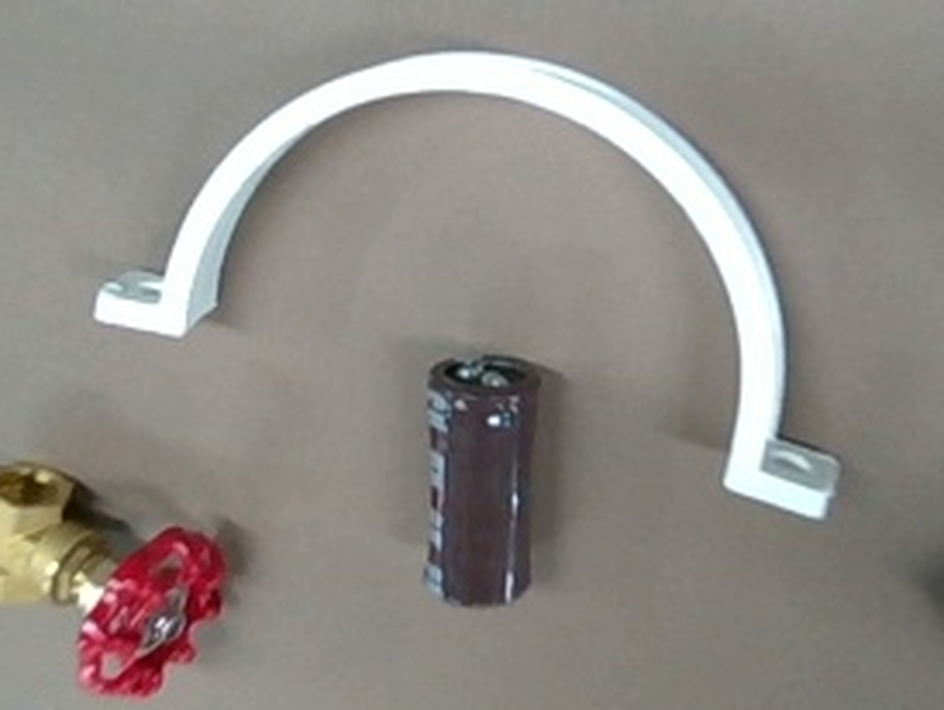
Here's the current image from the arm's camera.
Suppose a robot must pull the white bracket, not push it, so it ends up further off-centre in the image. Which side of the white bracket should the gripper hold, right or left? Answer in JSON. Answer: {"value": "right"}
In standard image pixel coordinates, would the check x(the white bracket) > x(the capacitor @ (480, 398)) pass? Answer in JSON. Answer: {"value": "yes"}
